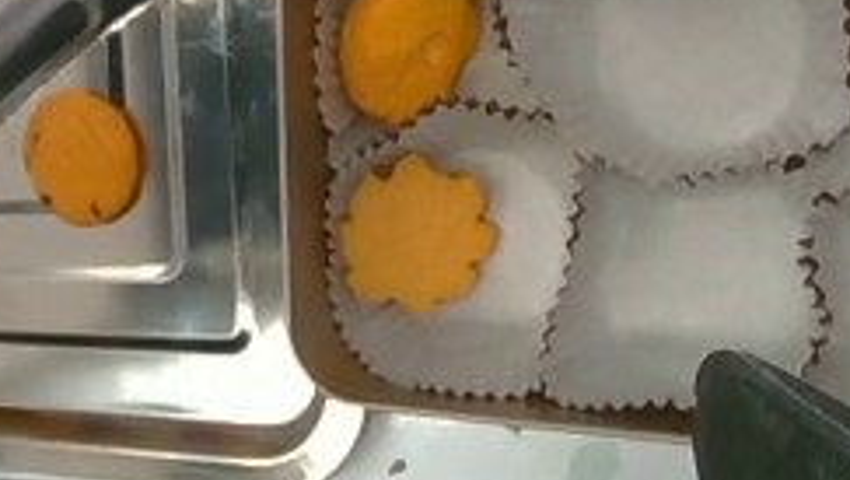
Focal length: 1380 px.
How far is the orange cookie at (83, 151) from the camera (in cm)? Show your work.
Real span ≈ 4.2 cm
Edge pixels: (83, 92), (83, 225)
Span in pixels = 225 - 92 = 133 px
Distance from the camera = focal length · real span / span in pixels = 1380 · 4.2 / 133 = 43.6 cm
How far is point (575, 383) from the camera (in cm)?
35.0
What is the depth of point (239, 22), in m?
0.415
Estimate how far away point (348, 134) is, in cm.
37.2
